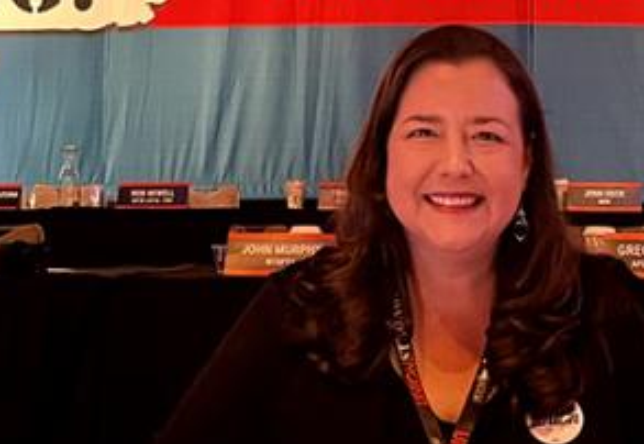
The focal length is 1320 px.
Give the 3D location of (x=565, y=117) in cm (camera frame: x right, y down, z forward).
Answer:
(118, -50, 632)

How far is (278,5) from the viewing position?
6.60 m

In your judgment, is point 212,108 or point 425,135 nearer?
point 425,135

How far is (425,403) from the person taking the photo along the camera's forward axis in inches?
56.1

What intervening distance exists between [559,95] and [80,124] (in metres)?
2.41

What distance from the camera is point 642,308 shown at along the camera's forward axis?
1458mm

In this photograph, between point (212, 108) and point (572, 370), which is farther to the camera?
point (212, 108)

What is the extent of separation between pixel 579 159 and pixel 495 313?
4.97 metres

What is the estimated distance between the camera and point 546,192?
1.58 meters

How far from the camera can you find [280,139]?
6.55m

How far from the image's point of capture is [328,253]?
159 cm

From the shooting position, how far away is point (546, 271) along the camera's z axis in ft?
4.90

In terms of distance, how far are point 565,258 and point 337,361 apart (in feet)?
0.97

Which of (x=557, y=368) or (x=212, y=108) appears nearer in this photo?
(x=557, y=368)

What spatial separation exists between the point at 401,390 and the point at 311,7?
5.31 metres

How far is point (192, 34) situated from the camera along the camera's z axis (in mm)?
6629

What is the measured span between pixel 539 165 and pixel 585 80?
486cm

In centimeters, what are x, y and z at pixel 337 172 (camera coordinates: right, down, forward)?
(8, -24, 649)

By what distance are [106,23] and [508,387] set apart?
5583 mm

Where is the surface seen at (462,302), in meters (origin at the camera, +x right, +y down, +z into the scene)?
(0.16, 0.09, 1.52)

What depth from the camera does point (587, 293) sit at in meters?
1.50
